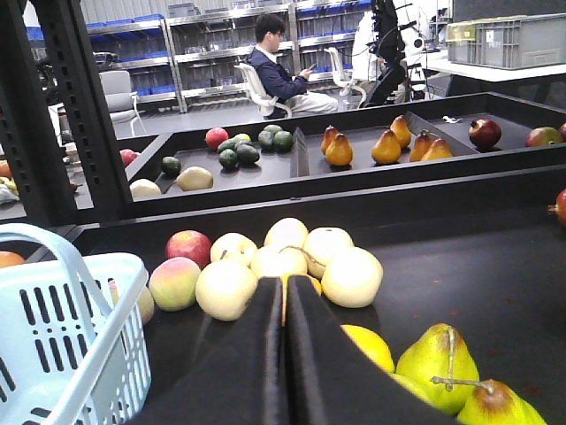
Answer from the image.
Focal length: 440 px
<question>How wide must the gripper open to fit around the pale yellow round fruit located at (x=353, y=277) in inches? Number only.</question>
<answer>2.9</answer>
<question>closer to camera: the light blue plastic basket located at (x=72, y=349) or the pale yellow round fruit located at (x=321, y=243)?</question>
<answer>light blue plastic basket</answer>
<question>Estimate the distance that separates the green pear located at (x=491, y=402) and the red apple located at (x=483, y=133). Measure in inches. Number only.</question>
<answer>37.3</answer>
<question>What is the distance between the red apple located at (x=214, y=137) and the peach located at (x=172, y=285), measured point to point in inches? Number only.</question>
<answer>37.1</answer>
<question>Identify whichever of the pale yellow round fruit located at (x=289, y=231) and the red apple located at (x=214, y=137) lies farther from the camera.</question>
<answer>red apple</answer>
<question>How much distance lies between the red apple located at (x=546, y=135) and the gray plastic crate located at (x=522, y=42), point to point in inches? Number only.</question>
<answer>47.4</answer>
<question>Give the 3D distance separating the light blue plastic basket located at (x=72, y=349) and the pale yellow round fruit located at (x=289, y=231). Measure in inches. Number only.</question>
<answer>13.4</answer>
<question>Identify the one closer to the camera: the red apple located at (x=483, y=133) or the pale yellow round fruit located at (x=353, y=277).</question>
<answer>pale yellow round fruit</answer>
